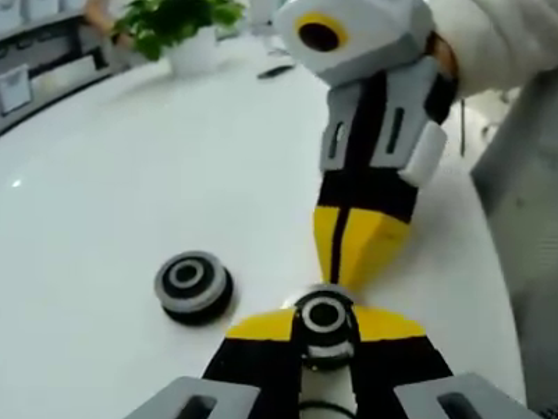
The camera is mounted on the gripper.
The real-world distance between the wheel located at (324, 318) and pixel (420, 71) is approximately 5 inches.
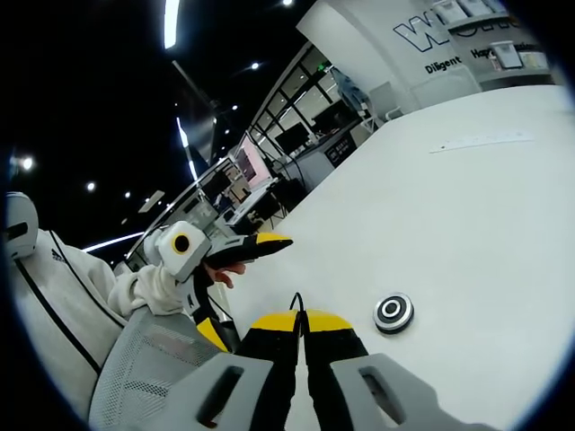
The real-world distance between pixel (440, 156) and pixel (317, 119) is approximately 138 inches.
